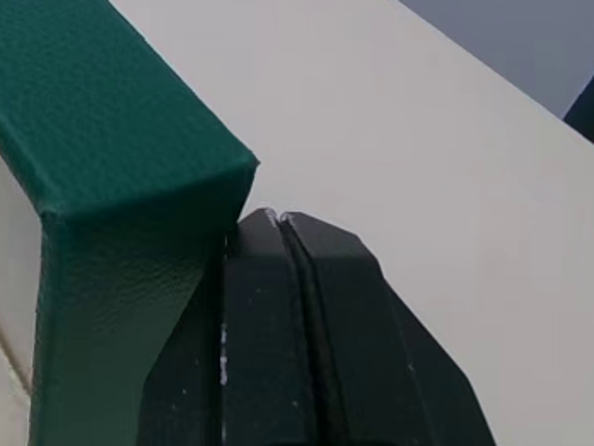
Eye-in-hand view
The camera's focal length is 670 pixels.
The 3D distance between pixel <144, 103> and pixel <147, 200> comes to 1.8 cm.
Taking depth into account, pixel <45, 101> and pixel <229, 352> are 4.3 cm apart.
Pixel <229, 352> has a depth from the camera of 6.4 cm.
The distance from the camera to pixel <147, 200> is 7.7 cm.
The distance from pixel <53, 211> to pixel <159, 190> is 1.2 cm.
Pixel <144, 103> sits 8.8 cm from the camera.
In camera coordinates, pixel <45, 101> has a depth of 8.4 cm.
